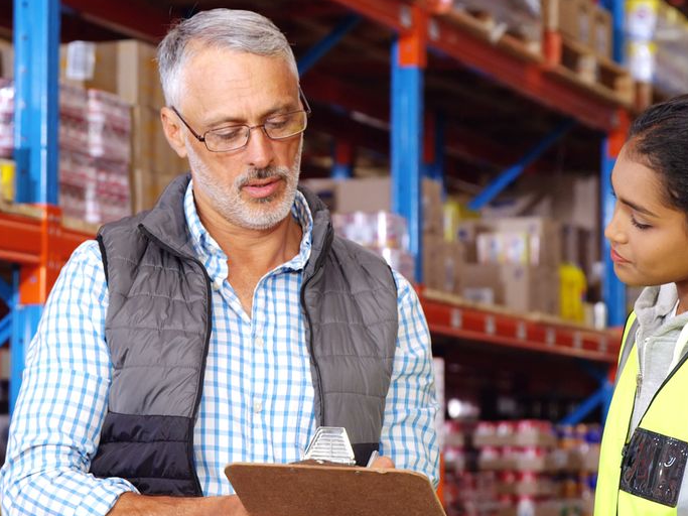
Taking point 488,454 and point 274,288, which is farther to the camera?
point 488,454

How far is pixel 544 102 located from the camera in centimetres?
722

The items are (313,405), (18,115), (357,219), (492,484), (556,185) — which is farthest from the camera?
(556,185)

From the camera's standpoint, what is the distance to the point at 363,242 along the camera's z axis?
5762 millimetres

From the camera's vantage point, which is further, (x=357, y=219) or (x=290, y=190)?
(x=357, y=219)

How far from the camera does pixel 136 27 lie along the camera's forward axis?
6021 millimetres

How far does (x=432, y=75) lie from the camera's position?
7577mm

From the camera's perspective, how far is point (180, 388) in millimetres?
2264

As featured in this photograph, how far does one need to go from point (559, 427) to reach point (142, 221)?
5.60 meters

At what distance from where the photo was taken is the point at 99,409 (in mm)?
2270

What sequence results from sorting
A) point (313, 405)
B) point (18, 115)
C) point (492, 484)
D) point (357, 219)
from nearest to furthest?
point (313, 405) < point (18, 115) < point (357, 219) < point (492, 484)

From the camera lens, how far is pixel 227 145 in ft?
8.00

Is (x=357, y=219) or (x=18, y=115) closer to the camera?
(x=18, y=115)

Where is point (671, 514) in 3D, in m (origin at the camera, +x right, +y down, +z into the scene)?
(0.50, 0.40, 2.11)

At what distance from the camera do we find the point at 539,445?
23.5 ft

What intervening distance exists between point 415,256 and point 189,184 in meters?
3.44

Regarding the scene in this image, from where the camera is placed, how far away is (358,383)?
7.82ft

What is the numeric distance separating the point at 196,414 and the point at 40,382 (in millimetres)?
258

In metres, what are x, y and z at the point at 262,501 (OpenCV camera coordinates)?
(-0.12, 0.34, 1.95)

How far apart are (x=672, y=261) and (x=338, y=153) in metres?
6.66

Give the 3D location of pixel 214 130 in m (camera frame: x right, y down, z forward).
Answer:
(-0.23, -0.22, 2.44)

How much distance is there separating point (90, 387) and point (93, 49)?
8.93ft

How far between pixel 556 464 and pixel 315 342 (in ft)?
17.0
